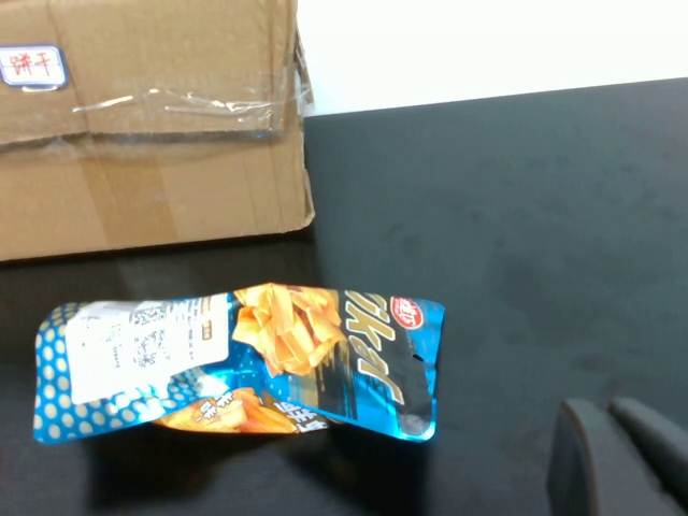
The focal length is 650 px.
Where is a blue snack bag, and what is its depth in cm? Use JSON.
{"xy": [241, 366], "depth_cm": 35.9}
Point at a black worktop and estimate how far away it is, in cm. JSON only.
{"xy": [505, 215], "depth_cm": 49.8}
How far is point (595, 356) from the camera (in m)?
0.40
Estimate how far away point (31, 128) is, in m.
0.40
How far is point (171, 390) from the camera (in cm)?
34.3
